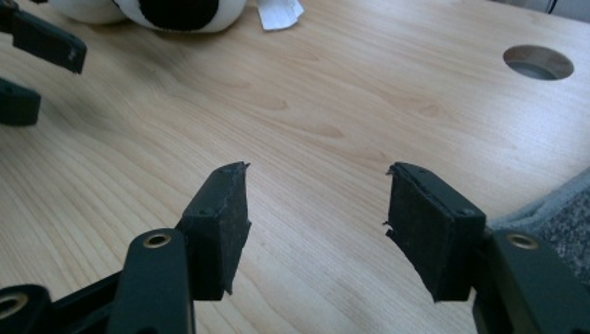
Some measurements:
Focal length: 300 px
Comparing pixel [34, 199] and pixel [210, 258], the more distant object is pixel [34, 199].
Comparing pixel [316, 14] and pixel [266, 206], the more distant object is pixel [316, 14].
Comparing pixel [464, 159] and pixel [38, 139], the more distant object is pixel [38, 139].
